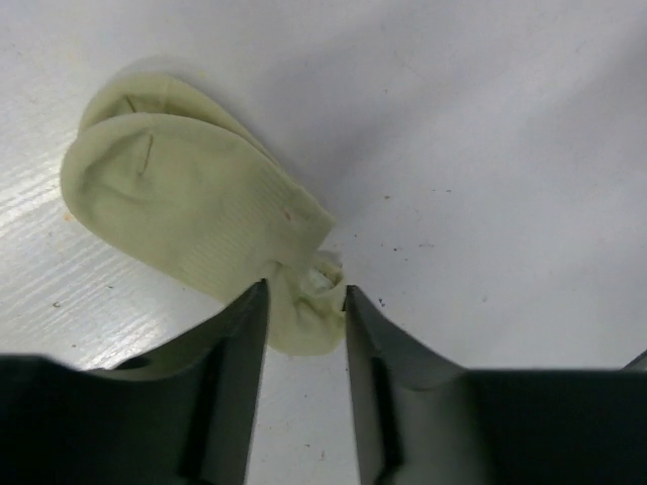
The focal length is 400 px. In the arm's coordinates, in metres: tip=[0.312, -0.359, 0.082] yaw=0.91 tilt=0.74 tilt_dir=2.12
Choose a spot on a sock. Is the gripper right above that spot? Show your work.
Sock: at (172, 189)
Spot straight below the gripper: (277, 259)
Gap right in the image: about -0.048 m
Gap up in the image: about 0.036 m
Image right, in the arm's axes = (cos(yaw), sin(yaw)) = (cos(0.91), sin(0.91)) = (0.614, 0.790)
Image up, in the arm's axes = (-sin(yaw), cos(yaw)) = (-0.790, 0.614)
Move = gap right * image right + gap up * image up = -0.048 * (0.614, 0.790) + 0.036 * (-0.790, 0.614) = (-0.058, -0.016) m
Goal = tip + move = (0.312, -0.359) + (-0.058, -0.016) = (0.254, -0.375) m
Distance to move = sqrt((-0.058)^2 + (-0.016)^2) = 0.060 m
Lined up (within 0.02 m)? 0.060 >= 0.02, so no
